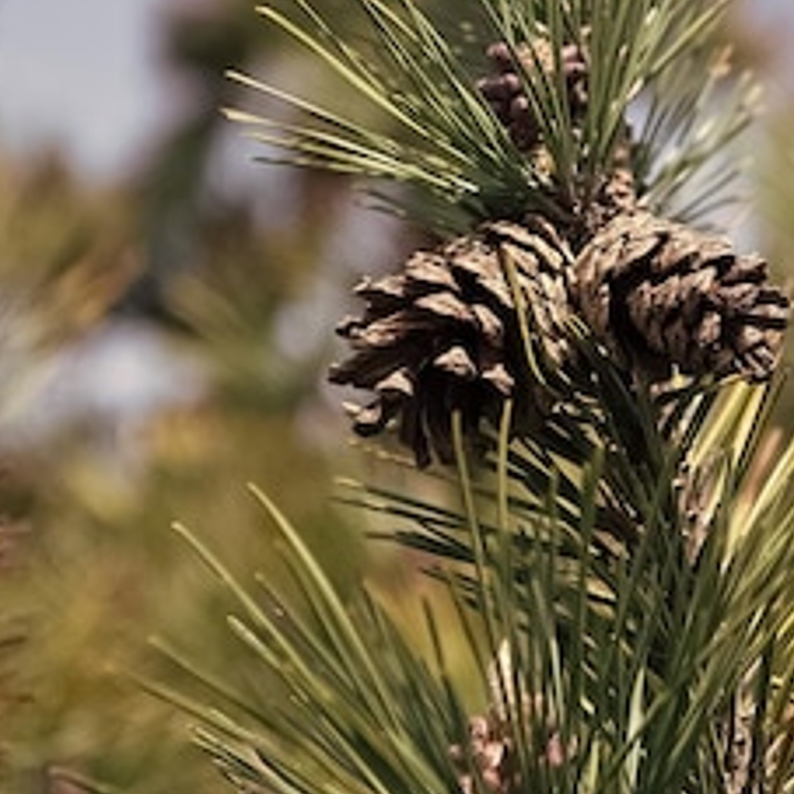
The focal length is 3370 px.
How wide is the pine cone near 456,337 from the gripper's point of view? Use m. Number only.
Answer:
0.052
How far off is the pine cone near 456,337 from whoever took this picture? Use m. Number only.
Answer:
0.626
